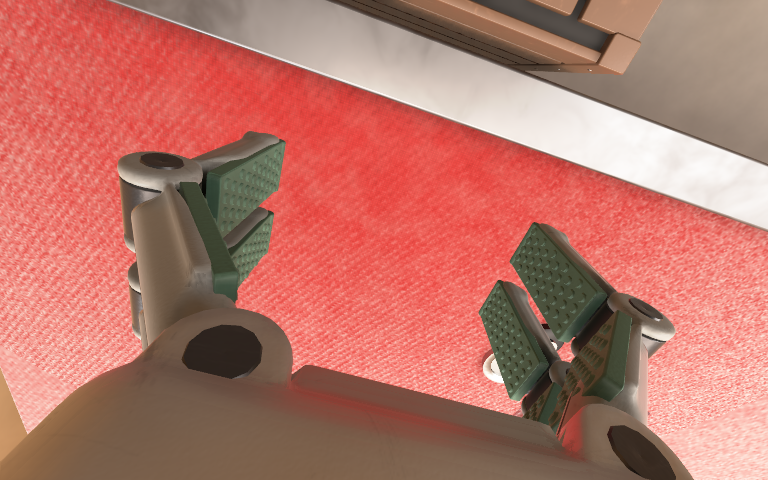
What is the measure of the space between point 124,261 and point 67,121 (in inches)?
9.42

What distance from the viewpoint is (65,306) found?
632 mm

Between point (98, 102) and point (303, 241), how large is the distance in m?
0.340

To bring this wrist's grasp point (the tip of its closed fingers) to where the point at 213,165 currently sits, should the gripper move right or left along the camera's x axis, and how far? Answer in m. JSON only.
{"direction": "left", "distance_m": 0.049}

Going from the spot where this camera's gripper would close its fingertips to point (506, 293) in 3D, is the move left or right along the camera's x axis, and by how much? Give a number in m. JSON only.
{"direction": "right", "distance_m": 0.047}

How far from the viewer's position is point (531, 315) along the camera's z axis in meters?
0.123

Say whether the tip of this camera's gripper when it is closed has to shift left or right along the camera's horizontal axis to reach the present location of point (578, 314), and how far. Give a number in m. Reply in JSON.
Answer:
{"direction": "right", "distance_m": 0.052}

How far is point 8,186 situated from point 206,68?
40.6 centimetres

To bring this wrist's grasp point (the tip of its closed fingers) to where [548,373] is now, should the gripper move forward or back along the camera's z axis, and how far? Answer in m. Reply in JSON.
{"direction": "back", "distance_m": 0.026}

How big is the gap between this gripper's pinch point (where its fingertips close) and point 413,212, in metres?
0.381

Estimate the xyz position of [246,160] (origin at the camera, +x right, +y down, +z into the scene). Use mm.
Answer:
(-39, -22, 90)

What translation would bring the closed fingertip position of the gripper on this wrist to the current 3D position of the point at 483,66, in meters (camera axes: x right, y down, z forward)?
(0.114, -0.208, 0.249)

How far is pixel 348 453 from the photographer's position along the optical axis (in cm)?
3.0

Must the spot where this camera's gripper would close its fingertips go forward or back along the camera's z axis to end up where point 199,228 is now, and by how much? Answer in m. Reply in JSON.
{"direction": "back", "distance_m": 0.072}

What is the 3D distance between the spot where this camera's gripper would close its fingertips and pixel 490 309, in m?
0.053

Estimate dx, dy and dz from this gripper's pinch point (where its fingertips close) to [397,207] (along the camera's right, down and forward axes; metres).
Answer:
(0.017, -0.053, 0.373)

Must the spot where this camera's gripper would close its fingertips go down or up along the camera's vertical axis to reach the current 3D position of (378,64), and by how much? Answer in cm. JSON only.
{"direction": "up", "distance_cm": 21.2}

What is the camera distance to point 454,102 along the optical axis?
15.69 inches

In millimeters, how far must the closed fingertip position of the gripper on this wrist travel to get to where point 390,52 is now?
332

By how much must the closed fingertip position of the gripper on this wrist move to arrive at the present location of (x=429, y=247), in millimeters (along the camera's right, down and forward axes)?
(72, 11, 405)
